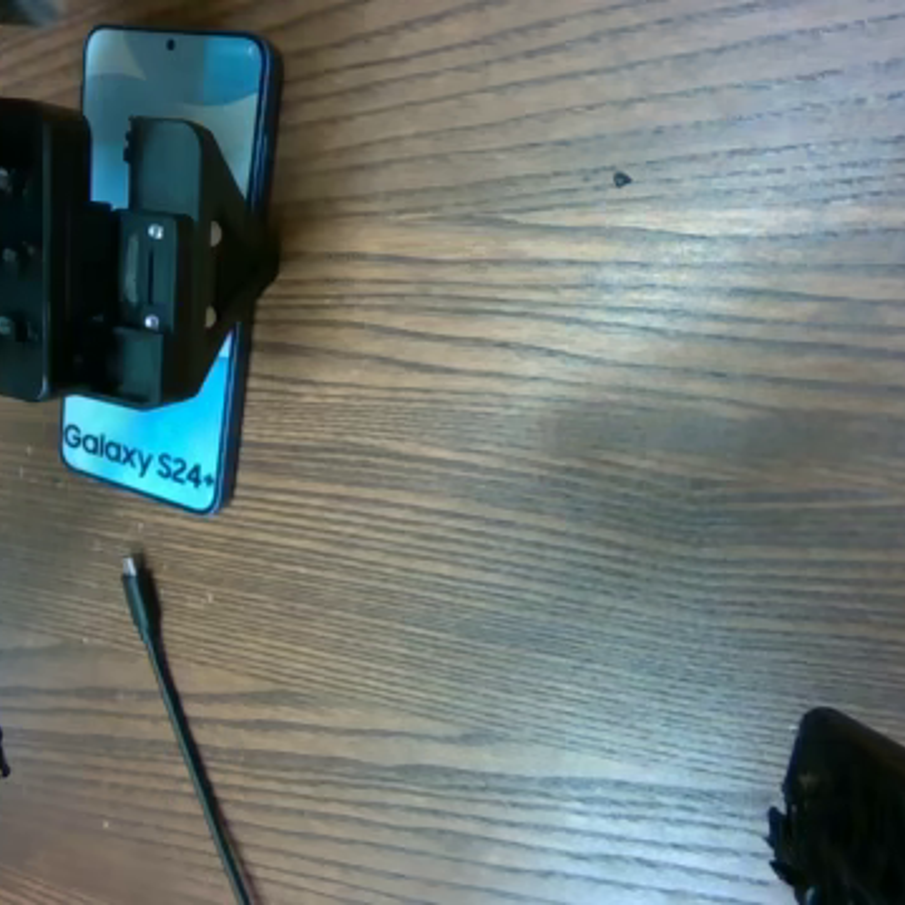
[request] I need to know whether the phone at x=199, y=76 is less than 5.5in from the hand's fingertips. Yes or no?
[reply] No
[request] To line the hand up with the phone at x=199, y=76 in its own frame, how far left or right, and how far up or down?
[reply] 2.5in to the left; 2.8in up
